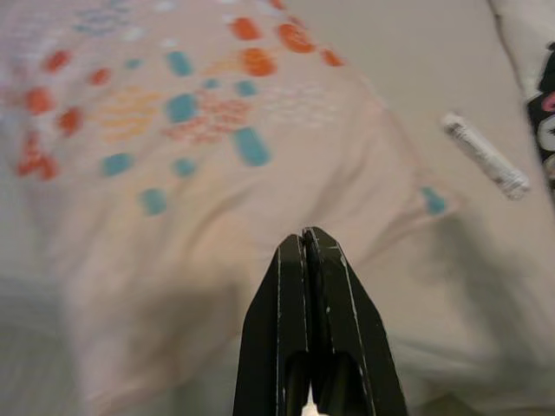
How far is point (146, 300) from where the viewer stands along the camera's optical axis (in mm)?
267

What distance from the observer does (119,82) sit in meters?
0.320

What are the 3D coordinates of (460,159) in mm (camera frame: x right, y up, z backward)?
(251, 66, -488)

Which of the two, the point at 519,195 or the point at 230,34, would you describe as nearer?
the point at 230,34

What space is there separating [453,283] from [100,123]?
40.3cm

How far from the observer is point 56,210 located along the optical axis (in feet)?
0.993

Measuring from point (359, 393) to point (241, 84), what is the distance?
0.298 meters

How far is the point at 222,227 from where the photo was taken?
279 mm

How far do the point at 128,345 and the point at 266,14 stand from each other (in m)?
0.337

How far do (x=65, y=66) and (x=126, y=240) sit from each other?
0.191m

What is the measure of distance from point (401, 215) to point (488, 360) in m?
0.208

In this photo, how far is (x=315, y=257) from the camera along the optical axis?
0.088 m

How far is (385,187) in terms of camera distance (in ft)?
1.057

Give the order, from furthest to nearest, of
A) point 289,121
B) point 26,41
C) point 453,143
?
1. point 453,143
2. point 26,41
3. point 289,121

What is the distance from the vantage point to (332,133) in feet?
1.047

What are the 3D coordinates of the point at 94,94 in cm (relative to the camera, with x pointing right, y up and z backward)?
(-16.8, 10.2, -32.0)

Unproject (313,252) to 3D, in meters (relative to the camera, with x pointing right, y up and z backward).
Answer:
(0.009, -0.012, -0.091)

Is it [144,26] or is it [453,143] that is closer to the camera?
[144,26]

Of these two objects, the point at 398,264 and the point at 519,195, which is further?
the point at 519,195

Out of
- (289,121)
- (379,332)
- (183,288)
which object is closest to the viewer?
(379,332)

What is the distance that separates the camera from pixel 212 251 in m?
0.275

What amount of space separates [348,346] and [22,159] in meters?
0.386

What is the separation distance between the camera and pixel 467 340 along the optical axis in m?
0.382
